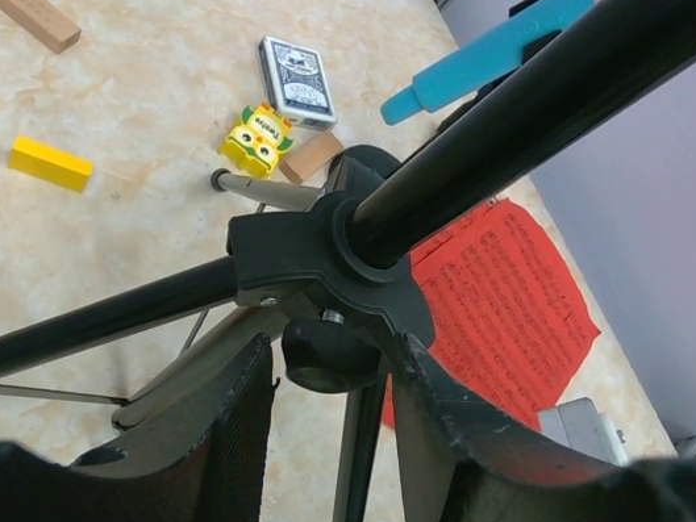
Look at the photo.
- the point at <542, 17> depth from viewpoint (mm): 386
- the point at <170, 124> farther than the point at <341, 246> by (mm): 326
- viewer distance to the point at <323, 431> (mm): 433
